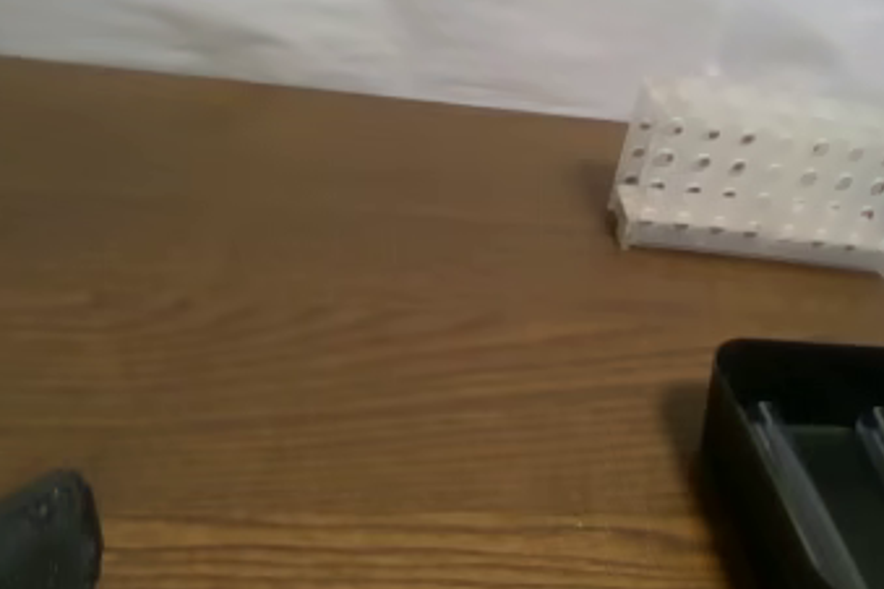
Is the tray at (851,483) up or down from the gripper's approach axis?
Shift down.
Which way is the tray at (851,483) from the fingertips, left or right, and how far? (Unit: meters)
From here, 0.142 m to the right.
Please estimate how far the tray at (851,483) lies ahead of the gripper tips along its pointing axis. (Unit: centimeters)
Roughly 20.5 cm.
